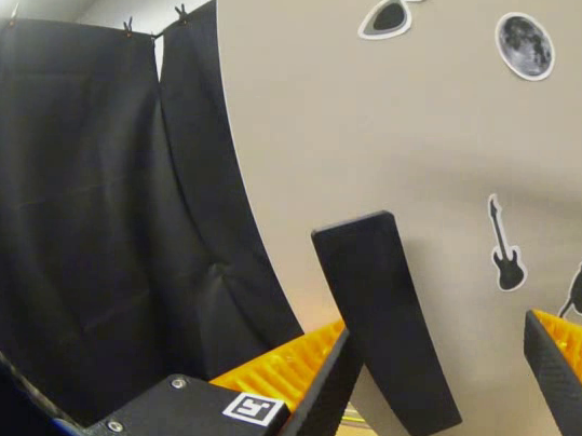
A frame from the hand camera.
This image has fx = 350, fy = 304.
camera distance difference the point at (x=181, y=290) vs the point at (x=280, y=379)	0.942 m
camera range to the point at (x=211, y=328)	1.055 m
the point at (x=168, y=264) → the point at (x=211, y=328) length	0.247 m
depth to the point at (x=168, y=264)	1.053 m
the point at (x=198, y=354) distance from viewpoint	1.044 m
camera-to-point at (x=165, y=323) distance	1.033 m
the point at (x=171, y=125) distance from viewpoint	1.082 m
